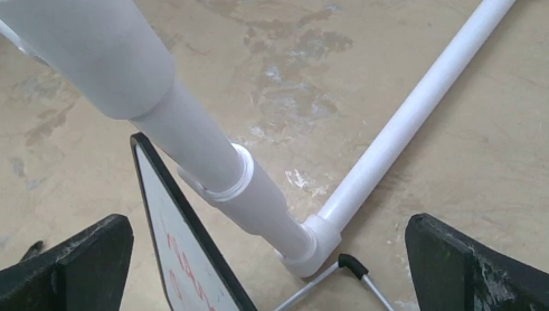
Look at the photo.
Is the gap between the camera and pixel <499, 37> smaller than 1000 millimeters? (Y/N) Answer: Y
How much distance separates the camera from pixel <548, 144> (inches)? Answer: 15.8 inches
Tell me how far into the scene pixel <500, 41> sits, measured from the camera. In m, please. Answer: 0.462 meters
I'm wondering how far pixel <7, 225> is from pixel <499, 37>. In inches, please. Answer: 21.5 inches
